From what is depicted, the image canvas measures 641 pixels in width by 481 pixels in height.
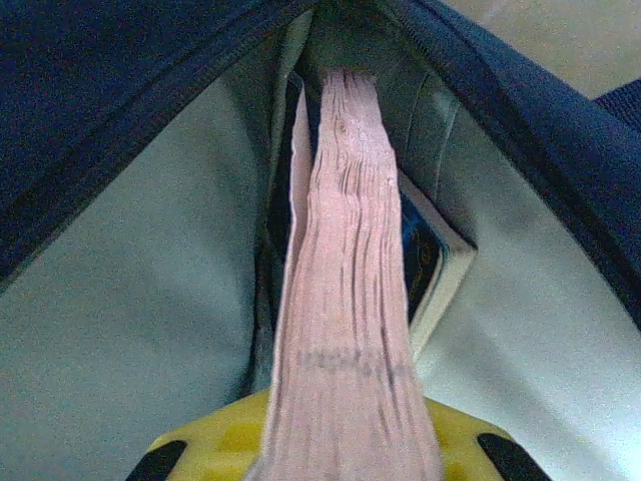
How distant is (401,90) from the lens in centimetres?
16.3

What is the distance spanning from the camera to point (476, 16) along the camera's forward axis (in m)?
0.197

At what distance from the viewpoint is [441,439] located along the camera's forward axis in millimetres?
63

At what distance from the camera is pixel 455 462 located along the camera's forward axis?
5.7 centimetres

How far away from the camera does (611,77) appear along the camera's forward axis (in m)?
0.142

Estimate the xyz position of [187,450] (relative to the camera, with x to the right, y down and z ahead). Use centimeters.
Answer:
(-2.1, 3.3, 6.1)

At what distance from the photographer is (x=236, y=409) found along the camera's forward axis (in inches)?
2.92

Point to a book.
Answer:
(346, 251)

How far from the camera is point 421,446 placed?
0.058 meters

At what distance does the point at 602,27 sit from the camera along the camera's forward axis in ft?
0.477

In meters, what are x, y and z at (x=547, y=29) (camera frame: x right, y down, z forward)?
(0.096, -0.090, 0.165)

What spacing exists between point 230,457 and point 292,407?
0.012 meters
